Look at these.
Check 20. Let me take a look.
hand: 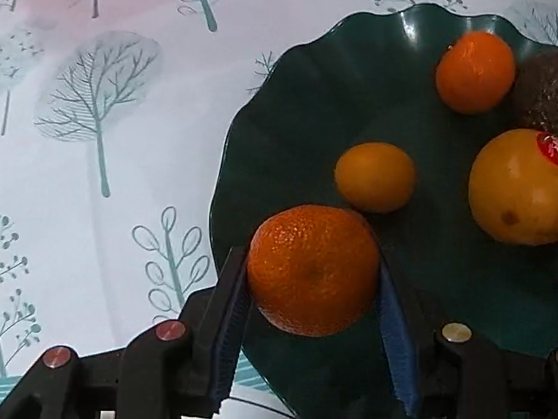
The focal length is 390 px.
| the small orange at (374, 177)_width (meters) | 0.035 |
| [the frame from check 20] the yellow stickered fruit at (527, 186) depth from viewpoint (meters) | 0.132 |
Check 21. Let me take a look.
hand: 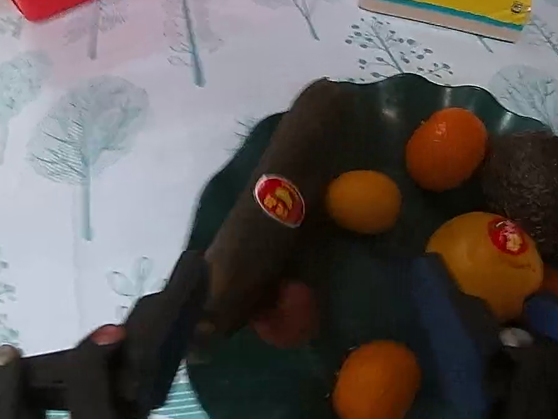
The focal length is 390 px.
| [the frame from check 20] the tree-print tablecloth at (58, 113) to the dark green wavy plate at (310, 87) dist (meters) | 0.165 |
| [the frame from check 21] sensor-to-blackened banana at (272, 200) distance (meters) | 0.168 |
